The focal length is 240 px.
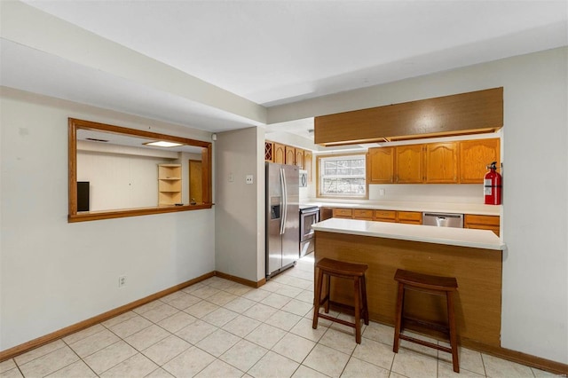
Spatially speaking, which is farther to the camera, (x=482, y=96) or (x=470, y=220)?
(x=470, y=220)

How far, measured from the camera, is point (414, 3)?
1454 millimetres

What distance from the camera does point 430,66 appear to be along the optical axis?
2.20m

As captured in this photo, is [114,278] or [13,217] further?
[114,278]

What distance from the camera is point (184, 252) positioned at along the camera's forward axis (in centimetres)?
343

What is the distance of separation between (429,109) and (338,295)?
216 cm

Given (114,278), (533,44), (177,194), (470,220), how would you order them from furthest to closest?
(177,194), (470,220), (114,278), (533,44)

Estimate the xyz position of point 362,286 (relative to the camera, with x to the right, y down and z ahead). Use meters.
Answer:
(0.81, 1.00, 2.50)

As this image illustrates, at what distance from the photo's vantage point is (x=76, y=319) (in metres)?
2.41

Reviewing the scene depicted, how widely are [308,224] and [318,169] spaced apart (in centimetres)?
187

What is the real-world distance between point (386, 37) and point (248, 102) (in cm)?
176

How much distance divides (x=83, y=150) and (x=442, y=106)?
529cm

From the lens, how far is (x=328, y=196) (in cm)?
604

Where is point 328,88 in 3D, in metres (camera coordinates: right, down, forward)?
(0.50, -1.13, 2.72)

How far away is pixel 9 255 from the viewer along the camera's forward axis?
2.04 m

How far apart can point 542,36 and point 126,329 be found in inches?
170

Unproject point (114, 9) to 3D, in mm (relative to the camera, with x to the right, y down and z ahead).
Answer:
(-1030, -1095, 1480)

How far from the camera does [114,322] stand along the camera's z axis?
2.56m

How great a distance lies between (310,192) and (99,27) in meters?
4.95

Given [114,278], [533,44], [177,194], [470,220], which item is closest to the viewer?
[533,44]

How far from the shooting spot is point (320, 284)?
7.89 feet

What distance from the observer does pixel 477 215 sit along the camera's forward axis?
3736 mm

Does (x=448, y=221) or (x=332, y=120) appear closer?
(x=332, y=120)
